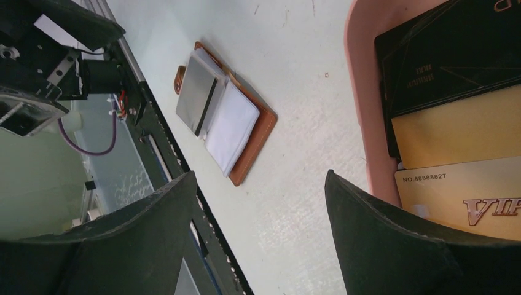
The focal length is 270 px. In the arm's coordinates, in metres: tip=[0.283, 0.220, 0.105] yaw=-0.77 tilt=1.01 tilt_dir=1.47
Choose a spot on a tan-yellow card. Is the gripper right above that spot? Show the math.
Tan-yellow card: at (464, 195)
Where the gripper would land: (342, 154)
Error right in the image ~ 0.083 m
Error up in the image ~ -0.011 m
Image right, in the arm's axes = (cos(yaw), sin(yaw)) = (cos(-0.77), sin(-0.77)) = (0.718, -0.696)
Image up, in the arm's axes = (-sin(yaw), cos(yaw)) = (0.696, 0.718)
Move = error right * image right + error up * image up = 0.083 * (0.718, -0.696) + (-0.011) * (0.696, 0.718) = (0.052, -0.066) m
Goal = tip + move = (0.283, 0.220) + (0.052, -0.066) = (0.335, 0.154) m
Length of the move = sqrt(0.052**2 + (-0.066)**2) = 0.084 m
Lined up (within 0.02 m)? 0.084 >= 0.02, so no
